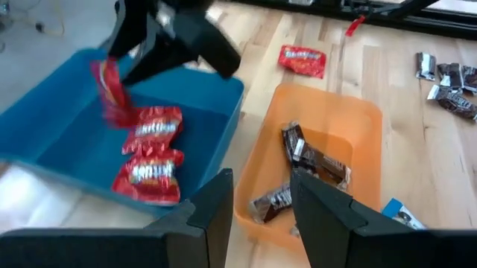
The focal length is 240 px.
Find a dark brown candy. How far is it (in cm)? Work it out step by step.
Location: (269, 205)
Edge pixels: (266, 193), (278, 214)
Span in pixels = sqrt((278 - 266)^2 + (214 - 193)^2) = 24 px
Physical span ≈ 2.6 cm
Distance from the camera = focal length * physical span / span in pixels = 240 * 2.6 / 24 = 26.0 cm
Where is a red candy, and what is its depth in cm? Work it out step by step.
Location: (302, 59)
Edge pixels: (280, 55), (324, 65)
Span in pixels = sqrt((324 - 280)^2 + (65 - 55)^2) = 45 px
Physical span ≈ 8.1 cm
Distance from the camera = focal length * physical span / span in pixels = 240 * 8.1 / 45 = 43.2 cm
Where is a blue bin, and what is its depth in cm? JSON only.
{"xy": [58, 138], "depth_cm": 33.3}
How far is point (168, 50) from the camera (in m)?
0.228
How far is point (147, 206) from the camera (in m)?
0.219
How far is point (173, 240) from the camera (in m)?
0.037
